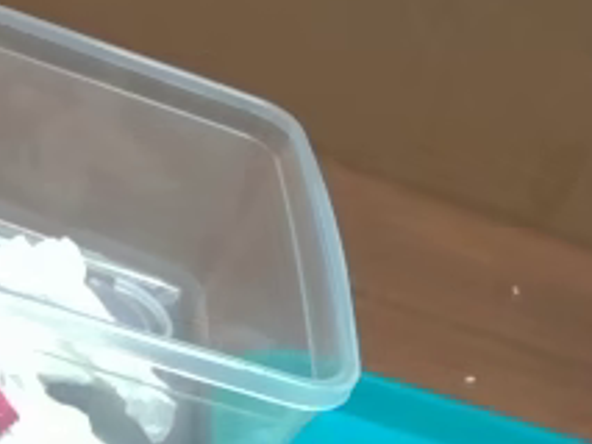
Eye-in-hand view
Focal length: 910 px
**Question:** What's the distance from my viewpoint to pixel (293,301)?
**Answer:** About 29.8 centimeters.

**Question:** Depth of pixel (262,373) from the viewer?
**Answer:** About 22.7 centimeters.

**Question:** Compared with pixel (323,289), is pixel (587,198) closer to the camera? Answer yes or no.
**Answer:** No.

